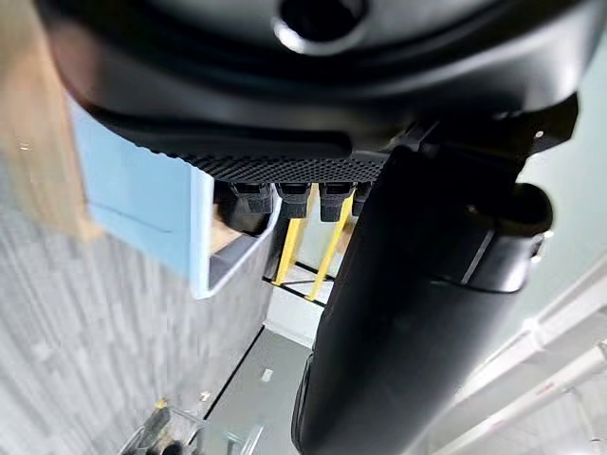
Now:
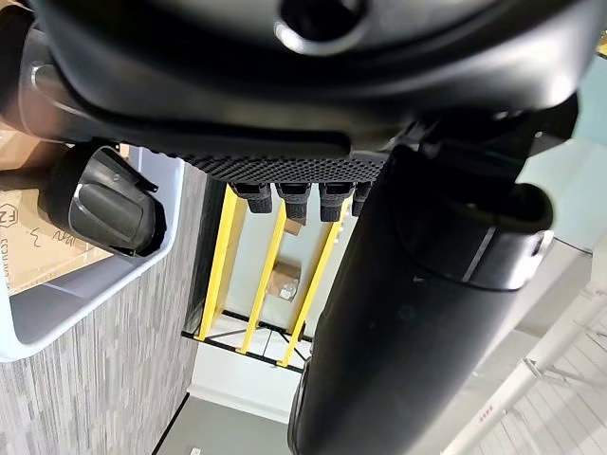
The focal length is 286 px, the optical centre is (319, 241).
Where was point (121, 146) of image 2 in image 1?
hidden
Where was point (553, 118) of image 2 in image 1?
on the gripper
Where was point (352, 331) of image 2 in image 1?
on the gripper
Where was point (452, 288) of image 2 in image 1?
on the gripper
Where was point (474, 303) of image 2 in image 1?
on the gripper
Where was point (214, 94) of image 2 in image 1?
on the gripper
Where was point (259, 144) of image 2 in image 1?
on the gripper
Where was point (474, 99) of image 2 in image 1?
on the gripper
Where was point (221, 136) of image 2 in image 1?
on the gripper
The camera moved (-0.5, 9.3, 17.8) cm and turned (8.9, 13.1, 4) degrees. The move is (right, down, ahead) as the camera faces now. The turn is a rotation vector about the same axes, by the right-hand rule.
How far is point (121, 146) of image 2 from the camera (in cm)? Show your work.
Same point in image 1: hidden, so can't triangulate
Depth ≈ 49.5 cm
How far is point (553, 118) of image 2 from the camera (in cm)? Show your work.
Same point in image 1: it moves with the camera, so can't triangulate
Depth ≈ 5.7 cm
